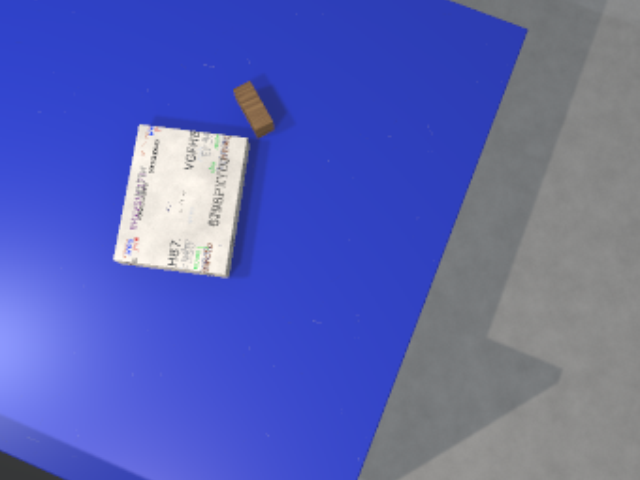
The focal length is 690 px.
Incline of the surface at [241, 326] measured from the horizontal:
0°
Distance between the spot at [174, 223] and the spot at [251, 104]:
0.192 metres
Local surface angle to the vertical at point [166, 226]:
90°
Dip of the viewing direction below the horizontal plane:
80°
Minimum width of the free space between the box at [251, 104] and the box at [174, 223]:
0.015 metres
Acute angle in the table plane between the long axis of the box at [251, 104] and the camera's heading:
31°
